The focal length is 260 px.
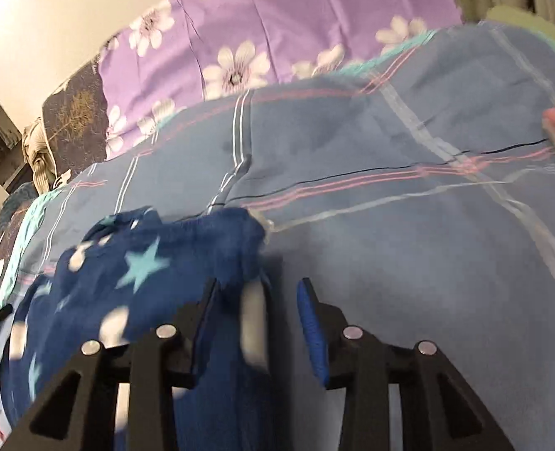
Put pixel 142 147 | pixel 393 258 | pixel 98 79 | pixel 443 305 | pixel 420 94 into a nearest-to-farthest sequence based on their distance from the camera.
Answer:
pixel 443 305 < pixel 393 258 < pixel 420 94 < pixel 142 147 < pixel 98 79

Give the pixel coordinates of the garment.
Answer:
(140, 271)

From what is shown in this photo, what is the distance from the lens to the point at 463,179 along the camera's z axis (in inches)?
7.55

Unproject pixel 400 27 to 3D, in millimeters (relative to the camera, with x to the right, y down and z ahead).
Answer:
(419, -633, 568)

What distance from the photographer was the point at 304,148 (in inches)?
16.42

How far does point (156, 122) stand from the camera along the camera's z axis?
79.6 centimetres

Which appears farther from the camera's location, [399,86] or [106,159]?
[106,159]

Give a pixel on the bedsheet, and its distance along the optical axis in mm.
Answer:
[401,288], 145 mm

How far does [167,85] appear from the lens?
75.7 cm

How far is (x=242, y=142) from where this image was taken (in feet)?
1.439

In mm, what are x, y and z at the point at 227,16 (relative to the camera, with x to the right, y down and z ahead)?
(-151, -706, 638)

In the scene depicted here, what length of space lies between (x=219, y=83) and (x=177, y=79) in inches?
6.51

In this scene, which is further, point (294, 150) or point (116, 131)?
point (116, 131)

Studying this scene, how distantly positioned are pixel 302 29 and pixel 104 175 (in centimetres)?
78.5

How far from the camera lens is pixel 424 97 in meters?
0.351

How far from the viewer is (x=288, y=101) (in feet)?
1.540

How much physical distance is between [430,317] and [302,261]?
10.0 centimetres

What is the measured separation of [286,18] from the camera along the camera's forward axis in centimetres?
62.3

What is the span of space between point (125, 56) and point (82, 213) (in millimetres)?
701
